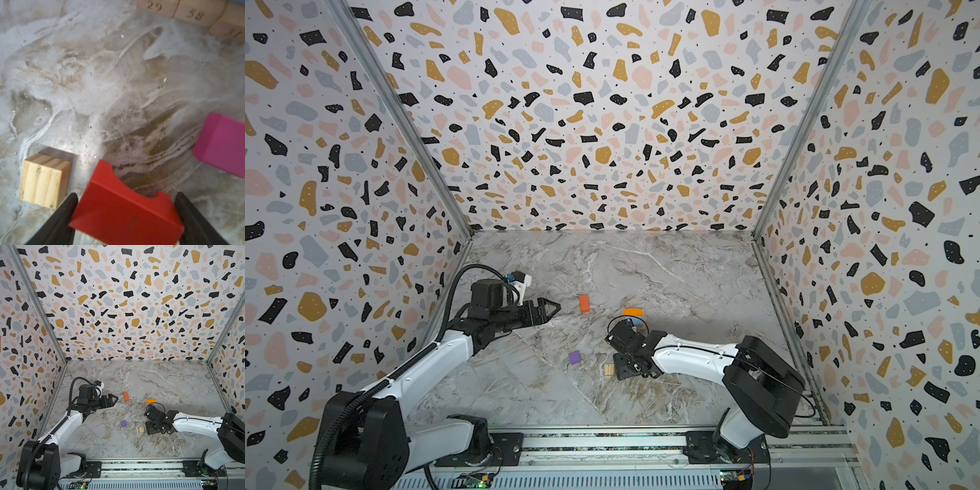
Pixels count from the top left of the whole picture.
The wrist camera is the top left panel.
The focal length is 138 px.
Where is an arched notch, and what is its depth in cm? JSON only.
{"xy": [124, 211], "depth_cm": 7.1}
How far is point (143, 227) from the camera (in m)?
0.071
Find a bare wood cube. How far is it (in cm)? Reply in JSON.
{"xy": [45, 180], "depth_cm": 9.8}
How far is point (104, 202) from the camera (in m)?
0.071
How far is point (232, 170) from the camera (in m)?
0.085
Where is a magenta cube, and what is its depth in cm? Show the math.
Pixel: (230, 144)
Opposite edges: (219, 168), (239, 121)
Apparent size = sqrt((239 - 219)^2 + (168 - 121)^2) = 51 px
Physical size ≈ 2.9 cm
Distance = focal length * physical size / apparent size = 138 * 2.9 / 51 = 7.8 cm
